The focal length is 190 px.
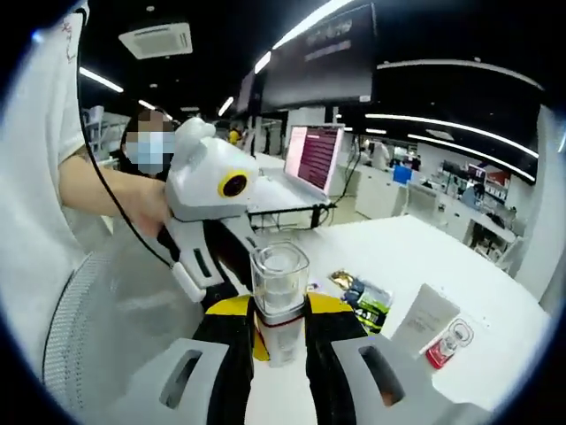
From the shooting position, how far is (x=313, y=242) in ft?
1.993

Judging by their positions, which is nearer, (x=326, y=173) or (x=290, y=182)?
(x=326, y=173)

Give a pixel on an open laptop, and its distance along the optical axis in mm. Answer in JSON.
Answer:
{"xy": [309, 159], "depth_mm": 651}

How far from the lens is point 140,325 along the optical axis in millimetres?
228

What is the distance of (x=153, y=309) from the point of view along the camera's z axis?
0.896ft

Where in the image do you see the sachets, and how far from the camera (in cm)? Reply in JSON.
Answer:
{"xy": [363, 292], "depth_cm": 38.3}

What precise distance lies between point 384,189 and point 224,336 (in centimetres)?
283.3

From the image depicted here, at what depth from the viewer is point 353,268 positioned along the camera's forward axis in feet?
1.576

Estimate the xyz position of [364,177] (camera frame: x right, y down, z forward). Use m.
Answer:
(1.376, -0.582, 2.783)

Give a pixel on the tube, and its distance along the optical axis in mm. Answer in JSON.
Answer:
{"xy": [424, 319], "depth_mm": 137}

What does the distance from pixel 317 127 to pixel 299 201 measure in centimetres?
27.7

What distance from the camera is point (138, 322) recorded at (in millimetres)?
231

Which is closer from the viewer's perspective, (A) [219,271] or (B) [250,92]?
(A) [219,271]

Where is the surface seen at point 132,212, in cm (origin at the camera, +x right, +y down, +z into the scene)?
(-17.0, -0.1, 16.8)

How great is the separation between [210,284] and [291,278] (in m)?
0.069

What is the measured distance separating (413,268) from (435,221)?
1.618m

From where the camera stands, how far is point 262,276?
9.5cm

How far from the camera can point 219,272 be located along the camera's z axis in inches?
5.43

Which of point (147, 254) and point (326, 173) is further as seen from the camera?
point (326, 173)

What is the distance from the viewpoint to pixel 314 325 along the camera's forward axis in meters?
0.073
